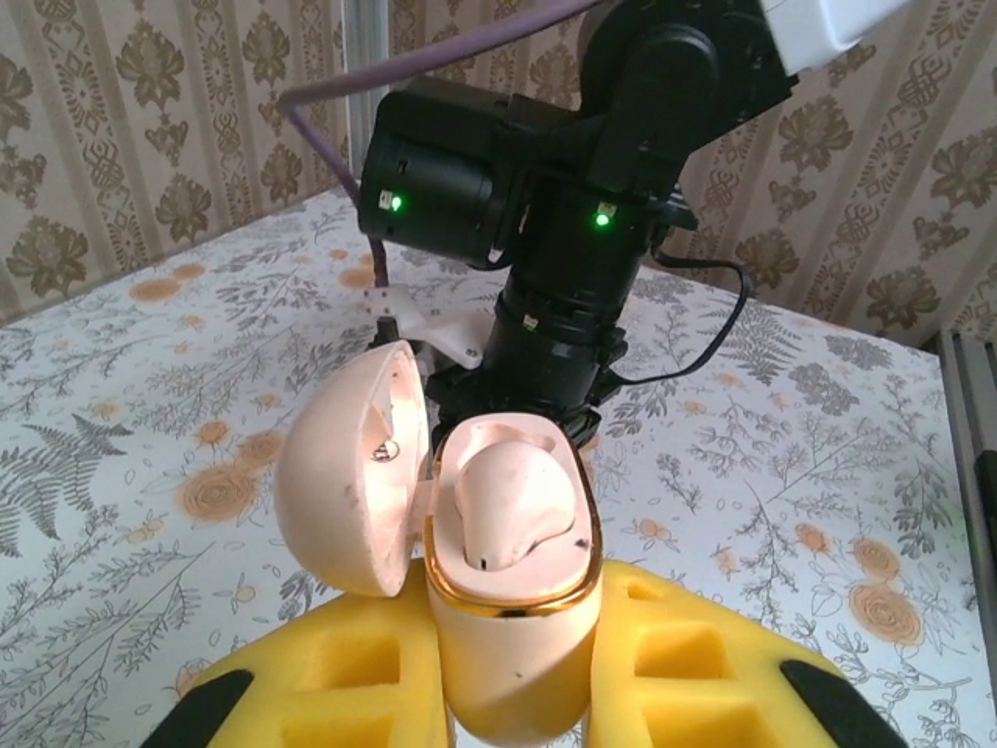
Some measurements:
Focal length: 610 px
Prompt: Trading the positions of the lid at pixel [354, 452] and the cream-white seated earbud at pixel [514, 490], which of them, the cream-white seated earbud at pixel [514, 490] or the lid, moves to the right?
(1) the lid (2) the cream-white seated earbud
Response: (1)

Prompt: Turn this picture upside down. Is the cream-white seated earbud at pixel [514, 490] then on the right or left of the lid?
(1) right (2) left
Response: (2)

